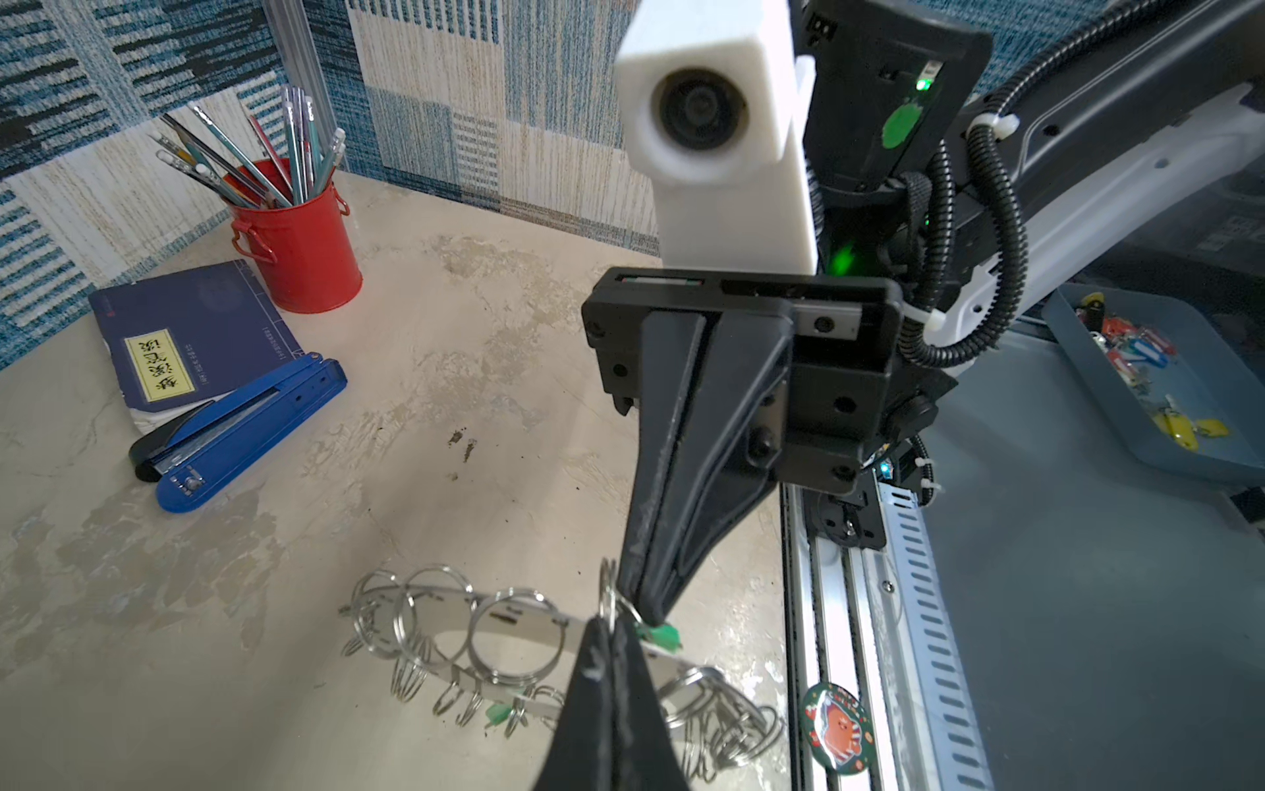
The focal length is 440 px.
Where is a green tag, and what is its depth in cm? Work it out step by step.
Position in the image: (837, 723)
Edges: (809, 741), (868, 715)
Size in the image = √((868 − 809)² + (741 − 715)²) = 64 px
Actual size ≈ 4.8 cm
Depth = focal length × actual size / size in the image = 440 × 4.8 / 64 = 33.0 cm
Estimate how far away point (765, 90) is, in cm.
9.4
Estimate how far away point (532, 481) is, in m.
0.40
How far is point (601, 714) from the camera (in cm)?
6.8
